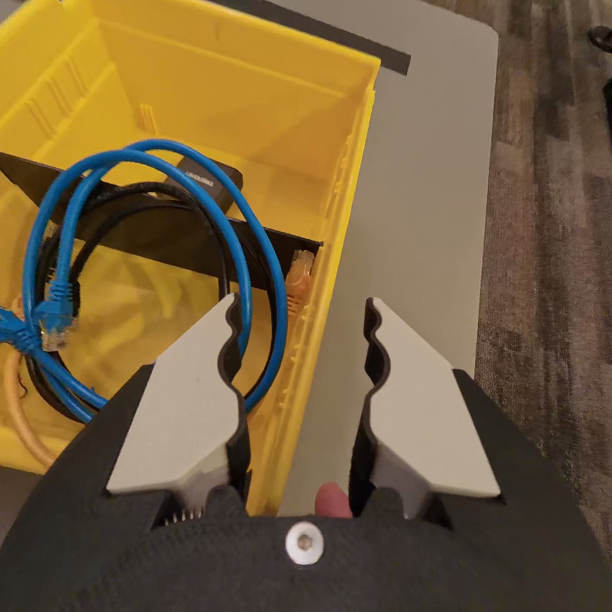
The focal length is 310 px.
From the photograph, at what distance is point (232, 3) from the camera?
42.2 cm

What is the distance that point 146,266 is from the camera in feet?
0.81

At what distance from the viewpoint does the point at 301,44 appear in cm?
22.9

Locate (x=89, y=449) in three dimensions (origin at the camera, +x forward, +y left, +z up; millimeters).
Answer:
(65, 47, -31)

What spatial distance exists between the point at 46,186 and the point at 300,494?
0.816 feet

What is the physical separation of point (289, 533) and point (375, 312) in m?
0.08

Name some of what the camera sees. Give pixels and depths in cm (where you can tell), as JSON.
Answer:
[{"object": "divider", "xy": [285, 244], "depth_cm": 19.1}, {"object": "black switch", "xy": [212, 185]}]

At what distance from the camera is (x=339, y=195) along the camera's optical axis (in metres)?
0.19

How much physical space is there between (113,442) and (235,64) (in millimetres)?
276

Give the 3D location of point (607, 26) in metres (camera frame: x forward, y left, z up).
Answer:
(2.291, -2.032, 1.873)

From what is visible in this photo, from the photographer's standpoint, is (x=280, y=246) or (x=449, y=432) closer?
(x=449, y=432)

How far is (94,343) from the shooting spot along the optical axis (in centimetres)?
21.4

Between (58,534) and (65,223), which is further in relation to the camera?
(65,223)

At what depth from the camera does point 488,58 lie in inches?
18.38

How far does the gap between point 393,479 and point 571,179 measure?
200.5 centimetres

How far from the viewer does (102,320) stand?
0.22 metres

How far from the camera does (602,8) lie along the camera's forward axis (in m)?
2.39

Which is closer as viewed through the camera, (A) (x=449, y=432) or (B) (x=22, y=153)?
(A) (x=449, y=432)
